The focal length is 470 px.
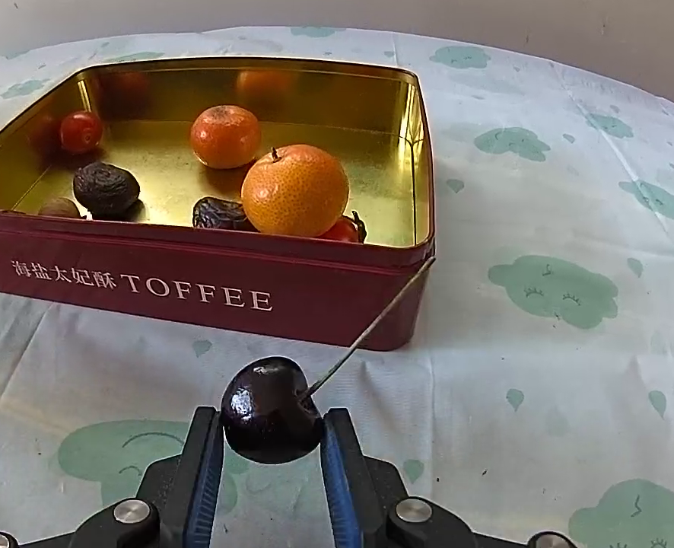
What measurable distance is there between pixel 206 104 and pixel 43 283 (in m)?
0.183

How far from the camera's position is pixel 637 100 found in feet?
1.444

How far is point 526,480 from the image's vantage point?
0.145 m

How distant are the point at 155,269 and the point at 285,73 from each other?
18.3 cm

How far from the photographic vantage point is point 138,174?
26.3 cm

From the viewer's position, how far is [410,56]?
43.2cm

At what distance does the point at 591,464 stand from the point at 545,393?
0.116 feet

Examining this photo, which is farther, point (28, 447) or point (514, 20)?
point (514, 20)

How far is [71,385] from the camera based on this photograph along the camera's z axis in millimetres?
159

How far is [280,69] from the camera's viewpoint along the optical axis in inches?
11.29

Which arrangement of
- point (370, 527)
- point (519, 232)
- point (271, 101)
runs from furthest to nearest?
point (271, 101) → point (519, 232) → point (370, 527)

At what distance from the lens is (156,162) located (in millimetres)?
274

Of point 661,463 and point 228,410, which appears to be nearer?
point 228,410

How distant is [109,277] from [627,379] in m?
0.226

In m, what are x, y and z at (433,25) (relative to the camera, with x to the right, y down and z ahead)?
(0.142, -0.338, 0.569)

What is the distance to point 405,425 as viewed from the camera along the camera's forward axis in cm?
16.0

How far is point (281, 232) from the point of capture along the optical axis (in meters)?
0.173

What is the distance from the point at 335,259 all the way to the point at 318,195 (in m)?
0.028

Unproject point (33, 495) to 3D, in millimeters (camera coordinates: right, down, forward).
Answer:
(-104, 77, 124)

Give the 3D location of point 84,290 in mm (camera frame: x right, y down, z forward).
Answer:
(-107, 6, 179)

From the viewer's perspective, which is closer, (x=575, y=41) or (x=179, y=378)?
(x=179, y=378)

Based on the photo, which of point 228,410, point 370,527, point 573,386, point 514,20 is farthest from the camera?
point 514,20

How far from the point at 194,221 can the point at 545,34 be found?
1.954 ft
